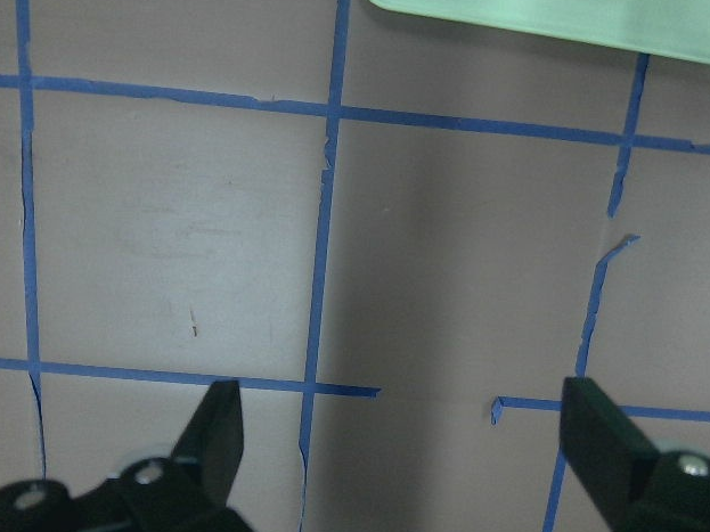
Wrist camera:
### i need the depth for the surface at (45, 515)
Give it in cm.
about 8.9 centimetres

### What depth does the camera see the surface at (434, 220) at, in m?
about 0.439 metres

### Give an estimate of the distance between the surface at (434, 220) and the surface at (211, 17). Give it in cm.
about 23.3 centimetres

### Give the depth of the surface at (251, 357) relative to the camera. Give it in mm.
about 463 millimetres

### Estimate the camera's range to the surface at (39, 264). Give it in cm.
about 44.2 centimetres

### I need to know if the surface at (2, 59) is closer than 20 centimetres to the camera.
no

